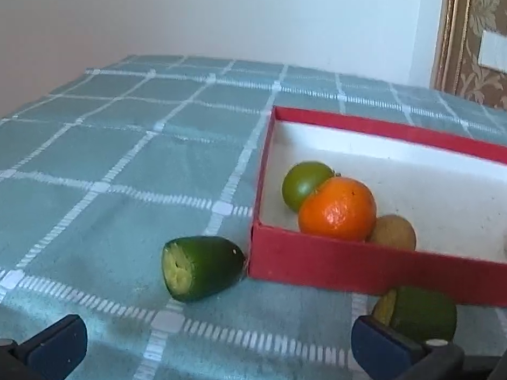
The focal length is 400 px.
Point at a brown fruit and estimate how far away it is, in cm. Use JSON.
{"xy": [393, 231], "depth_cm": 20.2}
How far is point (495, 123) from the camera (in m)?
0.504
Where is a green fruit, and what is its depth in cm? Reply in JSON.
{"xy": [304, 177], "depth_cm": 23.8}
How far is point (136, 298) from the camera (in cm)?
19.0
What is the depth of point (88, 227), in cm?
23.8
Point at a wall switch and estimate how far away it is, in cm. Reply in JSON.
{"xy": [501, 53], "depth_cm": 74.3}
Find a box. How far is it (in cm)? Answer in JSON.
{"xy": [462, 192], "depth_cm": 29.5}
